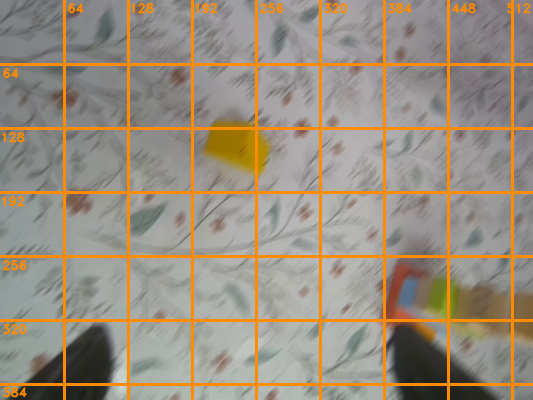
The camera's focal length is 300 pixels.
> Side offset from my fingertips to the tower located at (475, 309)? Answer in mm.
right 184
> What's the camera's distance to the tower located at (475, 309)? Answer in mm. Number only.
244
